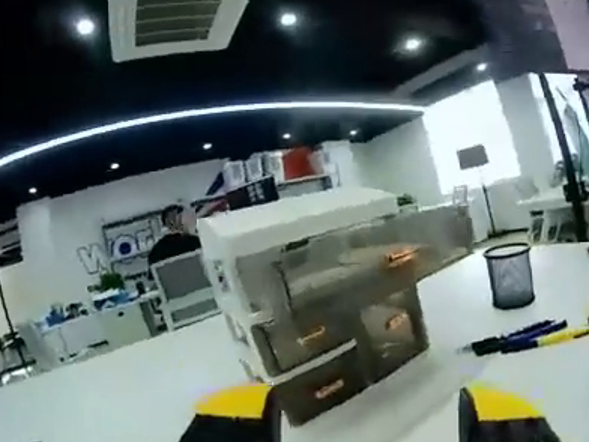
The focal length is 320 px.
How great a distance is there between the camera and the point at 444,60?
12.427 ft

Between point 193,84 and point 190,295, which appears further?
point 193,84

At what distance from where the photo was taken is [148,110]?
347.5cm

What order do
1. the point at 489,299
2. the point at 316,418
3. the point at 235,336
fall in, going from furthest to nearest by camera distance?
the point at 489,299 → the point at 235,336 → the point at 316,418

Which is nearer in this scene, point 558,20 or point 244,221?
point 244,221

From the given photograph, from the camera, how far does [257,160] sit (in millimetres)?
5544

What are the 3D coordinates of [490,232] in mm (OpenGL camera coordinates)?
(3175, -158, -4467)

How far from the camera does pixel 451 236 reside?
0.935ft

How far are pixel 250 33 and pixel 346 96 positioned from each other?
7.850ft

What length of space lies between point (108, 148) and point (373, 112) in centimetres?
476.3

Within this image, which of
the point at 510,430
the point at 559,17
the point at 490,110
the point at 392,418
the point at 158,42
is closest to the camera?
the point at 510,430

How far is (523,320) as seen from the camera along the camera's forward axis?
365 mm

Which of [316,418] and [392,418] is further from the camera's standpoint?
[316,418]

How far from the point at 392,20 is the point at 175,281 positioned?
3.205m

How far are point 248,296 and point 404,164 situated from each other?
6.049 metres

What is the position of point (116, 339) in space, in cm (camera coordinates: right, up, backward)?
(-157.3, -93.0, -226.1)

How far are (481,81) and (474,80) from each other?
0.129m

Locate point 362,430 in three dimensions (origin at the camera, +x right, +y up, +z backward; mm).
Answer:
(60, -217, -272)

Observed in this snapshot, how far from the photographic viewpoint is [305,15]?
2560mm

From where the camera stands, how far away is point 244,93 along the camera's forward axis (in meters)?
3.880

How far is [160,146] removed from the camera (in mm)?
4752

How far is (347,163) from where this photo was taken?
245.50 inches

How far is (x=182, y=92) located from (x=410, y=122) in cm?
418.0
